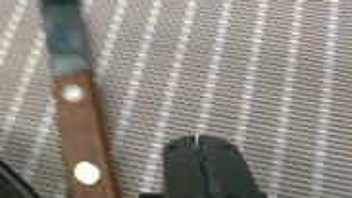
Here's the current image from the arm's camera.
Along the camera's viewing axis, the knife at (74,120) is 0.130 meters out.
distance from the knife at (74,120) to the spot at (181,160) is roughly 0.051 meters
The z-distance from the camera to the spot at (0,95) is 0.146 meters.
The camera's distance to the spot at (227,99) comes out to 0.142 meters.
Taking the spot at (179,177) as the reference, the spot at (329,154) is farther away by 0.048 meters.
